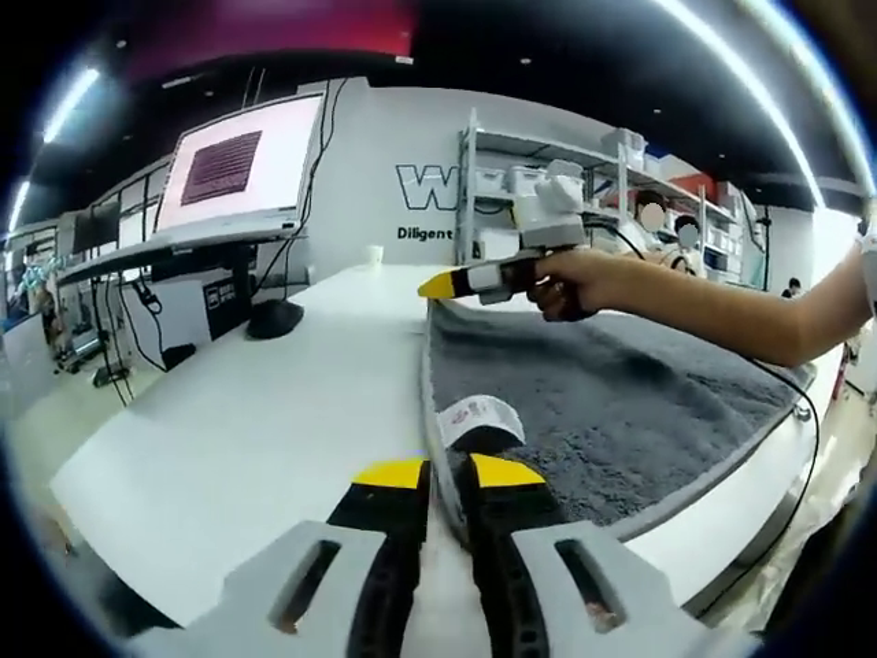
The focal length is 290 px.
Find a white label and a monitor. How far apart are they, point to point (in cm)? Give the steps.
White label: at (473, 411), depth ≈ 13.6 cm
Monitor: at (239, 165), depth ≈ 32.1 cm
Gap across the image ≈ 45.4 cm
Depth gap = 32.1 - 13.6 = 18.5 cm
Distance = √(gap across the image² + depth gap²) = √(45.4² + 18.5²) = 49.0 cm
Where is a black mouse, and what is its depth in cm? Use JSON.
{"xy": [276, 318], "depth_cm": 30.5}
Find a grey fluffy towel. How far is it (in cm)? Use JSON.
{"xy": [640, 414], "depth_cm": 15.6}
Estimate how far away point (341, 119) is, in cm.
249.3
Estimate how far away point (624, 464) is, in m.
0.12
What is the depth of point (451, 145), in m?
2.84
